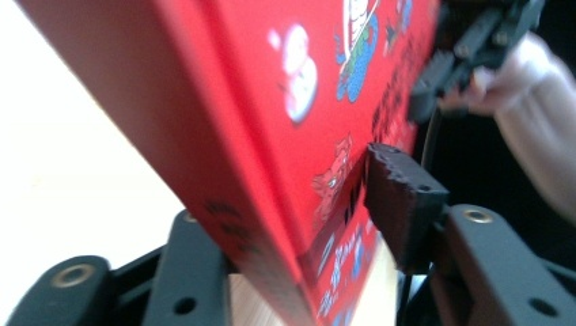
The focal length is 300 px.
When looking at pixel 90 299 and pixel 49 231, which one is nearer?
pixel 90 299

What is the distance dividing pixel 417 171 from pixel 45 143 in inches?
11.52

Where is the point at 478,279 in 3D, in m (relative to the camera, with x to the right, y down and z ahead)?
(0.035, 0.022, 0.054)

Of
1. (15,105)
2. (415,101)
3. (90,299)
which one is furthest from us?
(15,105)

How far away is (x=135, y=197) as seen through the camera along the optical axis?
0.860 feet

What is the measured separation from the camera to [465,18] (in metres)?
0.206

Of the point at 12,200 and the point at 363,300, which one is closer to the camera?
the point at 12,200

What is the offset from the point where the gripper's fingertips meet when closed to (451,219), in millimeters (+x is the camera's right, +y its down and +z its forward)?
(29, 11, -43)

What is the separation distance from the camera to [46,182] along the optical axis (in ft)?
0.740

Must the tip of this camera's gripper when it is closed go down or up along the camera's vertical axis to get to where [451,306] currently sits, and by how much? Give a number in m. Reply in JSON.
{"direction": "down", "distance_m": 0.030}

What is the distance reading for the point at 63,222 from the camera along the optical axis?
213 millimetres

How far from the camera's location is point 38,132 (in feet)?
0.822

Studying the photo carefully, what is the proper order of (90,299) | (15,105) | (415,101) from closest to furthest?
(90,299)
(415,101)
(15,105)

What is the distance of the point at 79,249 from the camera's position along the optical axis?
20.7cm

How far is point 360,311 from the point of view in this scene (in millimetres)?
328

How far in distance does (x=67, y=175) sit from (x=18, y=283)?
9.0cm

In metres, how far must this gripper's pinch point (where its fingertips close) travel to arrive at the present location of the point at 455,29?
0.178

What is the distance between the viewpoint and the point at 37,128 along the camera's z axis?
0.252m

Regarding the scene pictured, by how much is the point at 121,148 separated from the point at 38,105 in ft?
0.256

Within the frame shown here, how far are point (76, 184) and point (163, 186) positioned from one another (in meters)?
0.072

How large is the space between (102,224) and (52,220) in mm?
32

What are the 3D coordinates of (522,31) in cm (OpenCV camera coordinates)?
(15.3, -8.6, 19.1)

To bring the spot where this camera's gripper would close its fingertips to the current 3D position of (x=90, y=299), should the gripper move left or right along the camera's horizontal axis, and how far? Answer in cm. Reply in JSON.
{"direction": "left", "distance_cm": 4.5}

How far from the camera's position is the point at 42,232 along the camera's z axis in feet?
0.660

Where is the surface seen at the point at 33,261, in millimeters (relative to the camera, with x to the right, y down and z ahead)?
(-163, 63, 188)

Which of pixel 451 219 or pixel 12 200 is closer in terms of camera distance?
pixel 451 219

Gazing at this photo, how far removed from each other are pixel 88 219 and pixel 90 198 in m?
0.020
